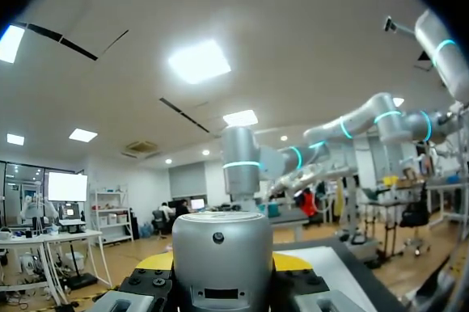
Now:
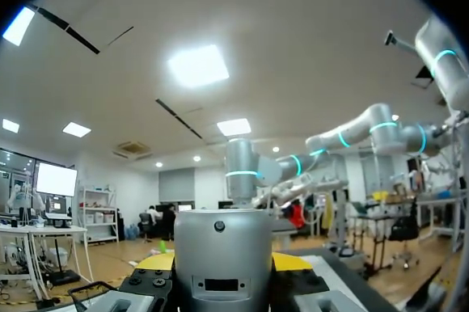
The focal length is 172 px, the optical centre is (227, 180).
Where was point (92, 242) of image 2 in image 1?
[107, 244]
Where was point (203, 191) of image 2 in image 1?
[214, 185]
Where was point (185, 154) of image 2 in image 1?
[194, 149]
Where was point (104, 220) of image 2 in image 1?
[118, 220]
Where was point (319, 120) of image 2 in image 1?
[325, 107]
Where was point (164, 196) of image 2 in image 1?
[176, 192]
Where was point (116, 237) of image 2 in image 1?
[130, 236]
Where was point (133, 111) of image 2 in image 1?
[138, 111]
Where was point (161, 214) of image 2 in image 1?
[174, 210]
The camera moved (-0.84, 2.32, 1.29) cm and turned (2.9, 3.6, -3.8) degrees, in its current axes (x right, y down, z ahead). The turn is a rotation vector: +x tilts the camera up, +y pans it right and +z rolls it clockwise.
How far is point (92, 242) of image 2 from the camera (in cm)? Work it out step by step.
In image 1: (107, 244)
Lens distortion: too large to triangulate
Depth ≈ 324.8 cm
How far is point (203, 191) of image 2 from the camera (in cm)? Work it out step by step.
In image 1: (214, 185)
Lens distortion: small
With the camera's turn undone = (214, 185) rotated by (-2.9, -3.6, 3.8) degrees = (202, 193)
Shift in y = 193 - 191 = 2 px, too small to triangulate
Depth ≈ 554.1 cm
